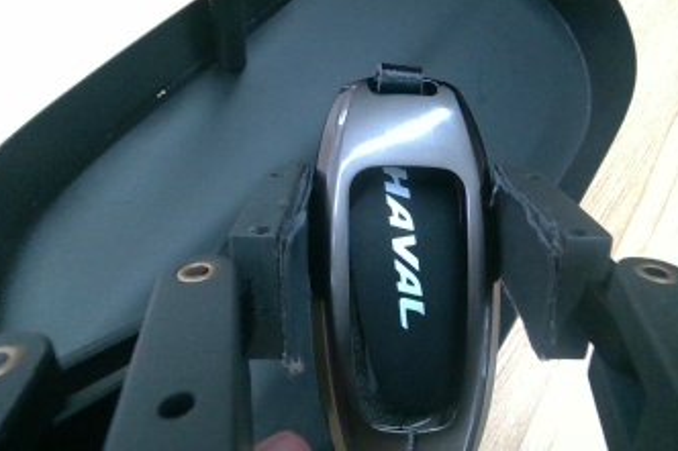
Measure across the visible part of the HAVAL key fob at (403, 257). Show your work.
Real size ≈ 3.6 cm
Edge pixels: (311, 257), (485, 257)
Size in the image = 485 - 311 = 174 px
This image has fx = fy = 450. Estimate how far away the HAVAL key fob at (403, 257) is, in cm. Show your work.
Distance = focal length · real size / size in the image = 450 · 3.6 / 174 = 9.3 cm
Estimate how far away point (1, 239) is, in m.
0.139
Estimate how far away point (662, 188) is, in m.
0.208
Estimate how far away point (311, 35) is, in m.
0.197
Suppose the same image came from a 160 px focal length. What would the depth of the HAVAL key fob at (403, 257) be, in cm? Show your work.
Distance = focal length · real size / size in the image = 160 · 3.6 / 174 = 3.3 cm
